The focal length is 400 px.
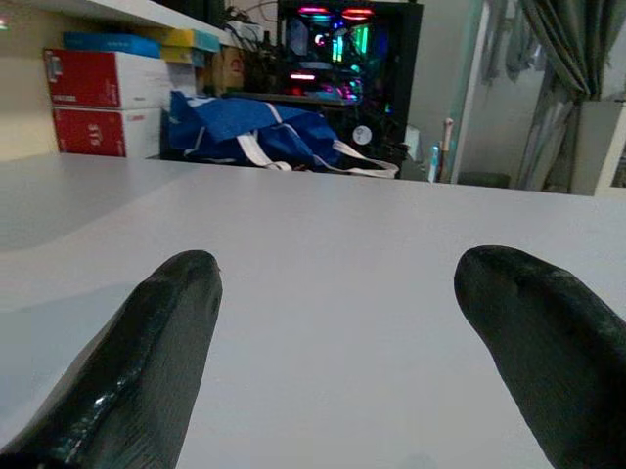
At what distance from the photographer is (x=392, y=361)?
254mm

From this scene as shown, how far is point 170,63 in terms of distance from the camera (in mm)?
908

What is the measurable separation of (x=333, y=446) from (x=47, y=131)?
853 millimetres

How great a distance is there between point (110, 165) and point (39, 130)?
0.185m

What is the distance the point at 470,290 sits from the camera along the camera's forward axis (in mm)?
99

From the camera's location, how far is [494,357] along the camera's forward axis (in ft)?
0.300

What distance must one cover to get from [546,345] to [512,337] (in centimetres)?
1.1

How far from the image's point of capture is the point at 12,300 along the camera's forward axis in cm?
29.8

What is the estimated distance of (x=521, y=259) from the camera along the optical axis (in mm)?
83

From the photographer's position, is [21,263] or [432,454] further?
[21,263]

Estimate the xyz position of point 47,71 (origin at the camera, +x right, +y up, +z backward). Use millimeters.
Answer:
(-520, 310, -764)

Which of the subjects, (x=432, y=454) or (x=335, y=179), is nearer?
(x=432, y=454)

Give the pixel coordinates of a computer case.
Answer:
(332, 43)

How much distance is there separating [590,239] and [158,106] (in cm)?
84.1

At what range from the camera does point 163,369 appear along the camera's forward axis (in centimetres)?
6.6

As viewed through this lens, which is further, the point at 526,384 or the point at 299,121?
the point at 299,121

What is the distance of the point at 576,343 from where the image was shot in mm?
65

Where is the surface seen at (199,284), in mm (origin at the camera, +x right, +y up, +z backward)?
(-26, -12, -89)
